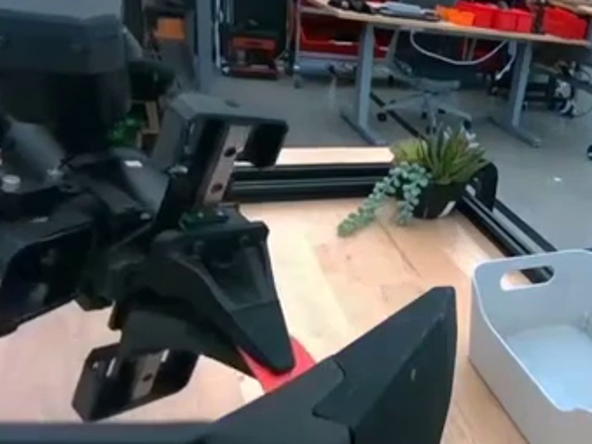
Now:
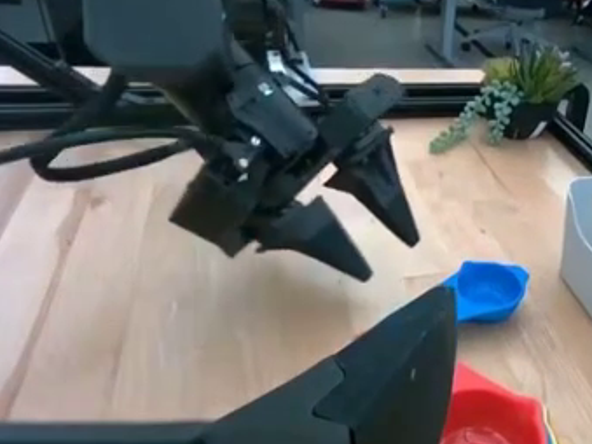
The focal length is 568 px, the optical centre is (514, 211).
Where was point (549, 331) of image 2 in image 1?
[456, 418]
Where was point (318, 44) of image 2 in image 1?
hidden
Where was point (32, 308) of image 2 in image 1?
out of view
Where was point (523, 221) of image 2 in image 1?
hidden
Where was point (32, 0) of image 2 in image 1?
out of view
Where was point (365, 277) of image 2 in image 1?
hidden
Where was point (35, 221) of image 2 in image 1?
out of view
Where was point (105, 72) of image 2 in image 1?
out of view
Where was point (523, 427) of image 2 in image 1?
out of view
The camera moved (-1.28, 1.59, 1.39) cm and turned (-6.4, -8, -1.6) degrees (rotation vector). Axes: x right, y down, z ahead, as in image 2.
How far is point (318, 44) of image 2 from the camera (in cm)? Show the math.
In image 1: hidden, so can't triangulate
Depth by eye ≈ 328.5 cm
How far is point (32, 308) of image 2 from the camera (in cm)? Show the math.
In image 1: out of view, so can't triangulate
Depth by eye ≈ 36.5 cm
